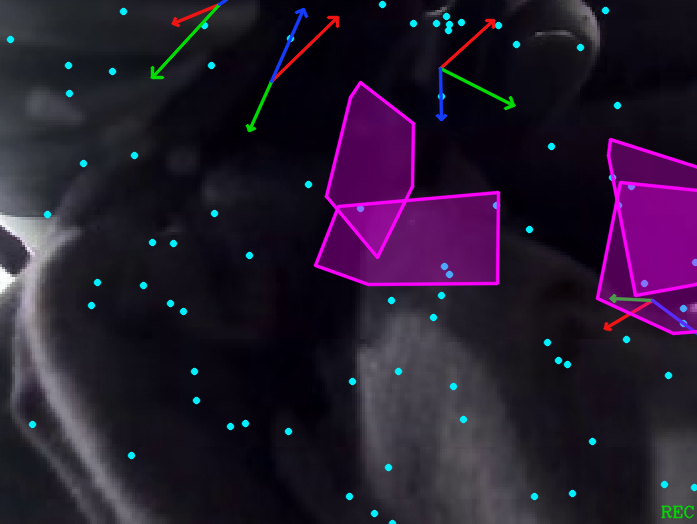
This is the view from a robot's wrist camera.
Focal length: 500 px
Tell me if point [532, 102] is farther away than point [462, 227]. yes
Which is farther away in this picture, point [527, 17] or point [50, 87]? point [527, 17]
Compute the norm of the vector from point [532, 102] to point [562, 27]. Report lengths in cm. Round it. about 1cm
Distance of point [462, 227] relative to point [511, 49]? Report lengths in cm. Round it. about 3cm
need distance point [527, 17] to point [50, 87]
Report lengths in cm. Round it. about 6cm
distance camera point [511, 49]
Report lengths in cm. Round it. about 7cm
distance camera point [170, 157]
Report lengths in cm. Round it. about 6cm
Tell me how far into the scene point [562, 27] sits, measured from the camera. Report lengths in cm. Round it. about 7cm
